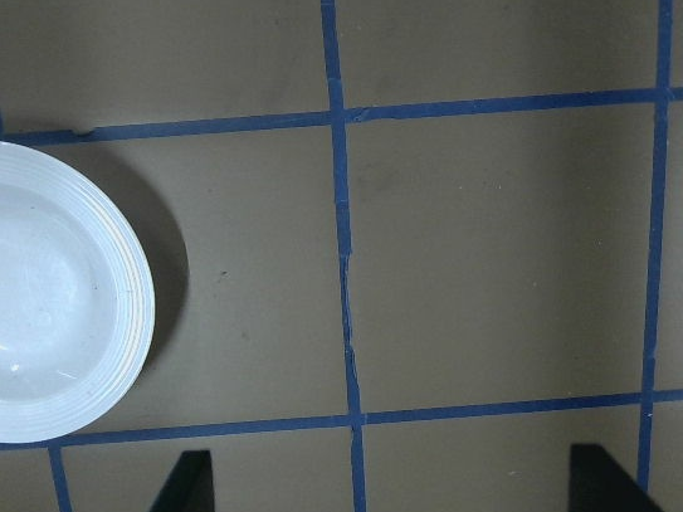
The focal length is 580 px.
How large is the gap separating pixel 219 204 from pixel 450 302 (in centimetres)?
19.2

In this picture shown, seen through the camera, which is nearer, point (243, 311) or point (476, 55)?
point (476, 55)

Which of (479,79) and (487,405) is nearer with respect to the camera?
(479,79)

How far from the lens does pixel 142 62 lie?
408mm

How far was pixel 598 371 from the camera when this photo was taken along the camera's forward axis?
0.466 meters

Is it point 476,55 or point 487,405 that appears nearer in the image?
point 476,55

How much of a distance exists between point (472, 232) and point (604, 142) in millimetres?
116

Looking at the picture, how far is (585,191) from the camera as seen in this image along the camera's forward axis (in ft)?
1.422

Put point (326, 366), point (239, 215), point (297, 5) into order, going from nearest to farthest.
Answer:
point (297, 5) → point (239, 215) → point (326, 366)

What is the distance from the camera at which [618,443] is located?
481 mm

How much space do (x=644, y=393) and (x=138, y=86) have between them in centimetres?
45.8

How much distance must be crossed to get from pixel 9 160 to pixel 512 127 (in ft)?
1.152

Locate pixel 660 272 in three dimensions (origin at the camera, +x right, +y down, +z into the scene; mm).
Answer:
(248, 13, 448)

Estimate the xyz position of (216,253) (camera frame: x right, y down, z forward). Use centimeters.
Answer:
(-9.4, -0.2, 44.0)

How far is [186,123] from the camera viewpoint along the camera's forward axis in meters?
0.419

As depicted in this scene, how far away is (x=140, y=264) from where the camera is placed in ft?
1.345

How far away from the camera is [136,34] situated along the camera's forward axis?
1.326 ft

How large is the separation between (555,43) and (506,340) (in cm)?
22.5

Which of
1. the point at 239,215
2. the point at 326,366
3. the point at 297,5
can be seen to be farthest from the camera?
the point at 326,366

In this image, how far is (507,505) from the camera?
1.614 ft

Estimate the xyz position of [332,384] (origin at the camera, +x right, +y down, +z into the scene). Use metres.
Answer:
(-0.007, 0.102, 0.465)

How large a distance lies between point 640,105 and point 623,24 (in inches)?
2.31

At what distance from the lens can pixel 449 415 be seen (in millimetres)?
473
